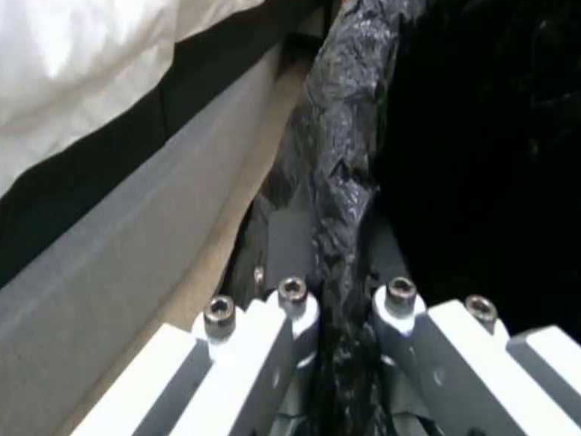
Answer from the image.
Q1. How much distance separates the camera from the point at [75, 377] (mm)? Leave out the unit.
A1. 465

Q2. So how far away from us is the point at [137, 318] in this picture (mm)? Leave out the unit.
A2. 557

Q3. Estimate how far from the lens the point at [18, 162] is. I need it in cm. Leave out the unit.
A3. 32.8

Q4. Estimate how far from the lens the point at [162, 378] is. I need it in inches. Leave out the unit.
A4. 2.8

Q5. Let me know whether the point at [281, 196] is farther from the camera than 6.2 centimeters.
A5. Yes.

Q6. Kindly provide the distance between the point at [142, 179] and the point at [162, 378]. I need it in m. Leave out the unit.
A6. 0.493

